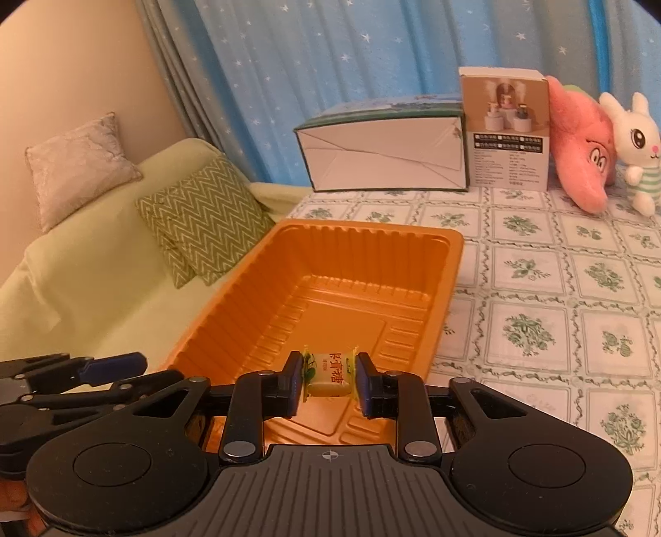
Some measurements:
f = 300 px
**Question:** Less than 20 cm from the camera: is that where point <256, 273> is? Write 1 for yes and 0 for no.
**Answer:** 0

**Question:** What's the z-distance of point <147, 87> from the camera? Tell me briefly.
**Answer:** I'd estimate 103.5 cm.

**Question:** is point <471, 180> nearer to camera compared to point <125, 229>
Write 1 for yes and 0 for no.
**Answer:** 1

**Question:** From where the camera stands, is point <197, 421> or point <424, 338> closer? Tell me briefly.
**Answer:** That would be point <197, 421>.

**Question:** How far does point <256, 273> sit from point <286, 121>? Tell me briefly.
**Answer:** approx 89.8 cm

**Question:** Distance of point <286, 121> from the lens? Tell me briefly.
**Answer:** 100.4 cm or so.

